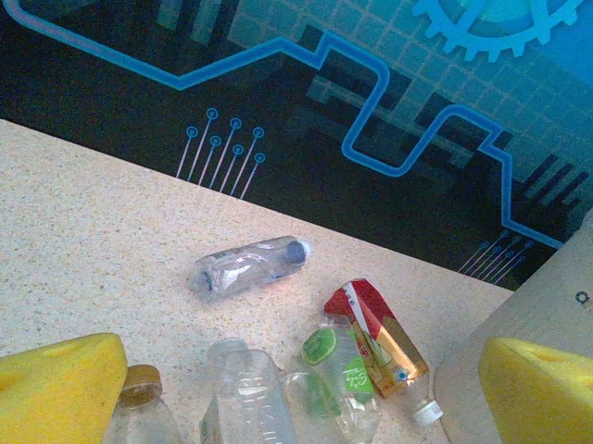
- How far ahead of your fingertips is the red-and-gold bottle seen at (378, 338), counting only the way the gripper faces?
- 25.4 cm
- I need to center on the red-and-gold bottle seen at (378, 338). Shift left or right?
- right
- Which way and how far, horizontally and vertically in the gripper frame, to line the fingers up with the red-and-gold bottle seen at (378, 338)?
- 9.2 cm to the right / 24.7 cm down
